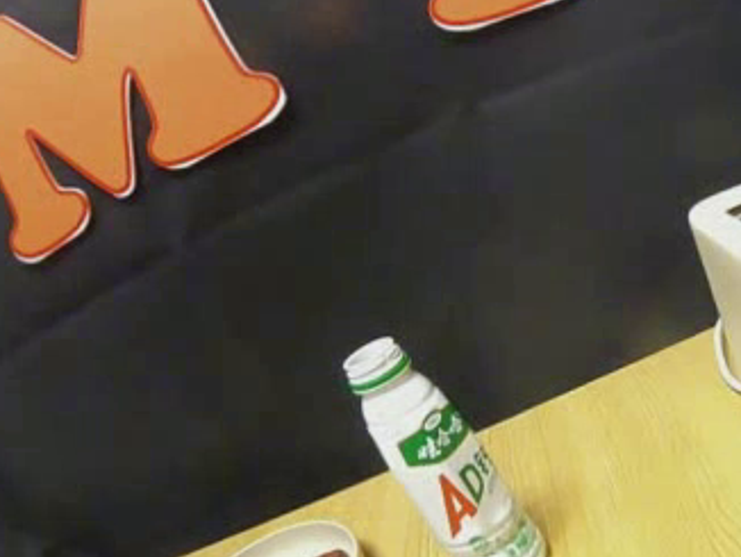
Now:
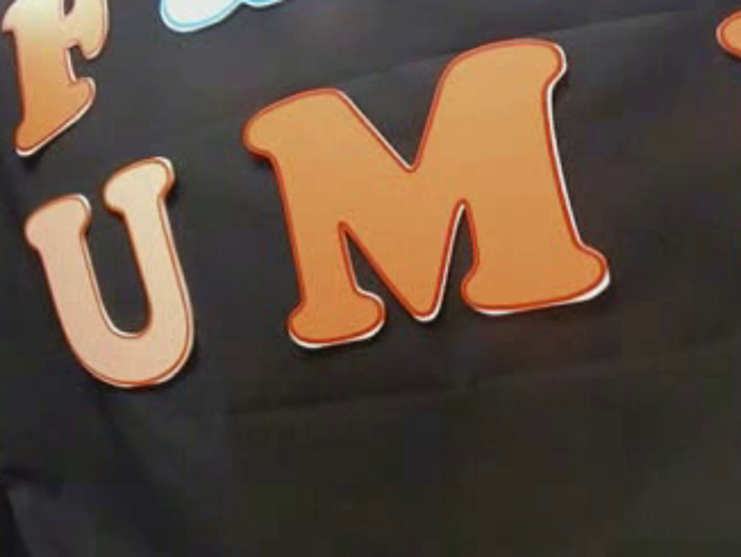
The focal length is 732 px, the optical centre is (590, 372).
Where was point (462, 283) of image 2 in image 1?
[147, 146]
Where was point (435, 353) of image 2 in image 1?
[146, 225]
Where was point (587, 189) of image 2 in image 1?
[242, 20]
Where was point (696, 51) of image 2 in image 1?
out of view
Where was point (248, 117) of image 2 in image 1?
out of view
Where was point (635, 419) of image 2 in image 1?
[357, 239]
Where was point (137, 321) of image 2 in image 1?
out of view
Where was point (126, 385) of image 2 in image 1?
out of view
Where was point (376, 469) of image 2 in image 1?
[135, 368]
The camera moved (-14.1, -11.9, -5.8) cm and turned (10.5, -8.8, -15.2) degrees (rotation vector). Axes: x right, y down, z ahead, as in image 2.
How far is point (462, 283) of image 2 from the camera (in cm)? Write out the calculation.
Match in image 1: (147, 146)
Lens distortion: too large to triangulate
Depth by eye ≈ 76.0 cm
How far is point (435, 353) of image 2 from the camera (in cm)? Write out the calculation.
Match in image 1: (146, 225)
Lens distortion: too large to triangulate
Depth by eye ≈ 78.6 cm
